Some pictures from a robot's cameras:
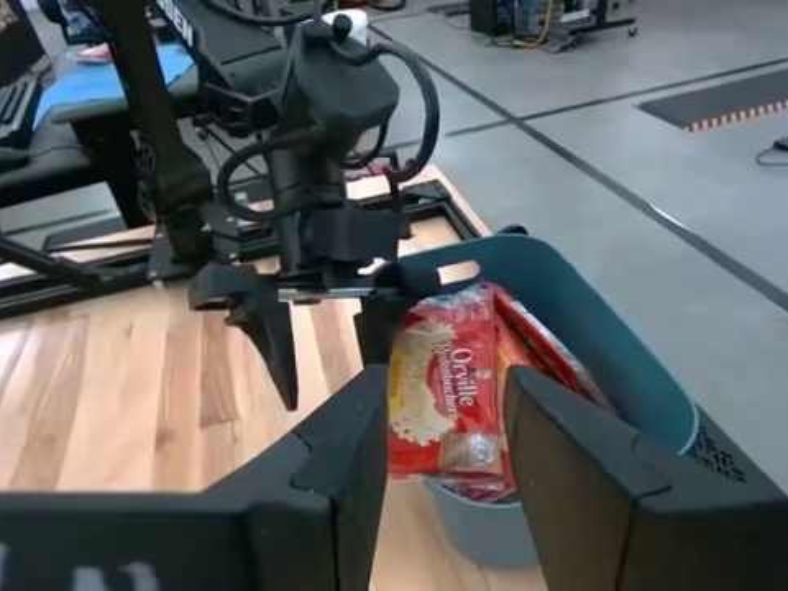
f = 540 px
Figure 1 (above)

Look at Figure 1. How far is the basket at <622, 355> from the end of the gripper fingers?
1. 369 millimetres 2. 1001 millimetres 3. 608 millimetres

1

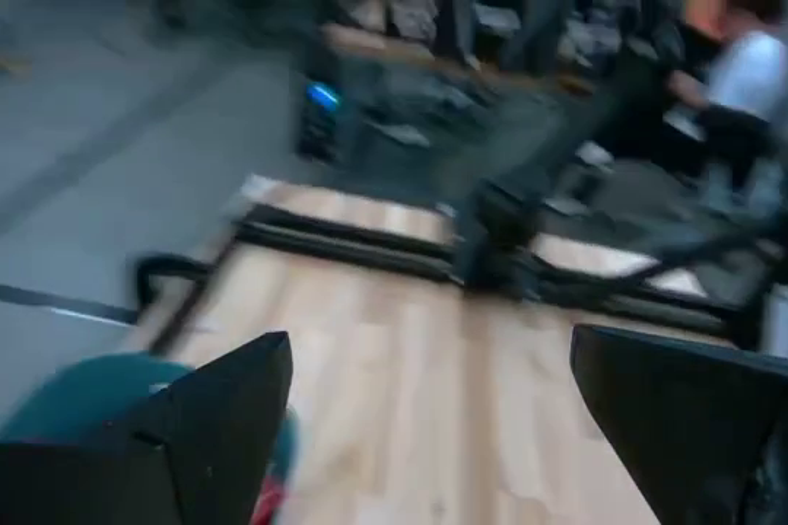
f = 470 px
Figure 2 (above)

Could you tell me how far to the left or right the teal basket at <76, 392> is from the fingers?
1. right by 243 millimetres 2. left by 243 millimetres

2

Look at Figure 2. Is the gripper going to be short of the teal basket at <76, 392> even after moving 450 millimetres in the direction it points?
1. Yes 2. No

2

